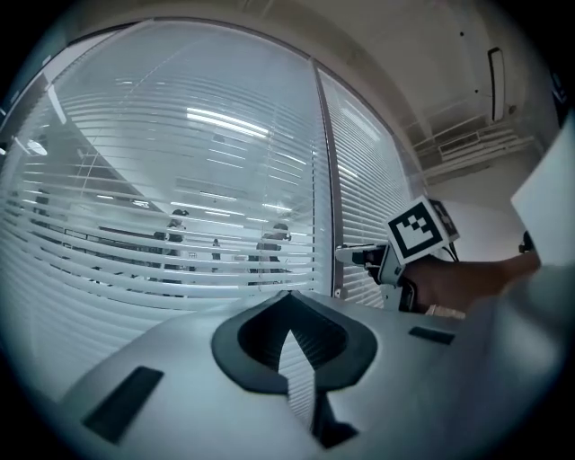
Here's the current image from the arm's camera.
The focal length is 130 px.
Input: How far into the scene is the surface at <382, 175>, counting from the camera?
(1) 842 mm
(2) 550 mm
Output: (2)
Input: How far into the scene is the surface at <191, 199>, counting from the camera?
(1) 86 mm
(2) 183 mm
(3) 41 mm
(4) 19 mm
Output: (2)
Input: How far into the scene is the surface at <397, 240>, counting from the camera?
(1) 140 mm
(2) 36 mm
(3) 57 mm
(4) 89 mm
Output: (1)
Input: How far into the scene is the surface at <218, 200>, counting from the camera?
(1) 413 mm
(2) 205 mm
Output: (2)
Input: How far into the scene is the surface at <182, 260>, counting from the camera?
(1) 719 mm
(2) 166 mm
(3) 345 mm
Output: (2)
